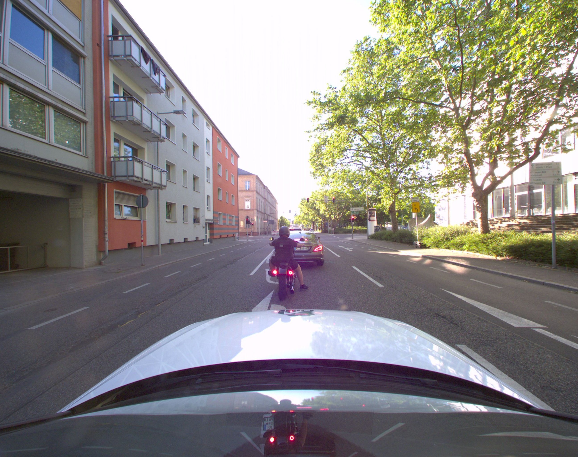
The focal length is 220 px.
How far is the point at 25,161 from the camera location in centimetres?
631

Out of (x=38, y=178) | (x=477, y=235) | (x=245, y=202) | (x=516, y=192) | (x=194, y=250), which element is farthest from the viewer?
(x=245, y=202)

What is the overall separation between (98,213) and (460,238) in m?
17.9

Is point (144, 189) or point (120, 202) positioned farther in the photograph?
point (144, 189)

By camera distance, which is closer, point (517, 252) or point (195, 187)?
point (517, 252)

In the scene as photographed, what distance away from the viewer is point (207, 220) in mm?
20965

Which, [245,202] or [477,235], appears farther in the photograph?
[245,202]

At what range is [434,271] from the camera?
7597mm

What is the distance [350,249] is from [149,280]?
1185cm

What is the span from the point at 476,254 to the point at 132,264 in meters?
16.4

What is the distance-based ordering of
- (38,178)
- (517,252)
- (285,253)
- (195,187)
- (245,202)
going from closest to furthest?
(285,253), (38,178), (517,252), (195,187), (245,202)

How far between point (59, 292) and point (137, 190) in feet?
23.6

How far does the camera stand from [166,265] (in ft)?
33.4

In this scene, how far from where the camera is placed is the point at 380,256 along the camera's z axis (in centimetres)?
1154

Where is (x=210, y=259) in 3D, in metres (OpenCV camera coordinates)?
(-4.50, 1.72, 11.81)

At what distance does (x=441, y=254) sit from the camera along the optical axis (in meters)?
11.2

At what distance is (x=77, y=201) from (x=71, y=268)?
8.89 feet

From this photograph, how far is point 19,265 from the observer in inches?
350

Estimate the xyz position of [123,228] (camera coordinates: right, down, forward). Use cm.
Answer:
(-837, 7, 1068)

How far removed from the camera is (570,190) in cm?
1786

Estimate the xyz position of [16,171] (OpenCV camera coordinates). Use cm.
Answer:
(-864, -170, 675)

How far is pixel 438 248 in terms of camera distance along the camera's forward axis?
43.6 feet

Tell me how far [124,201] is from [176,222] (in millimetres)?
4427
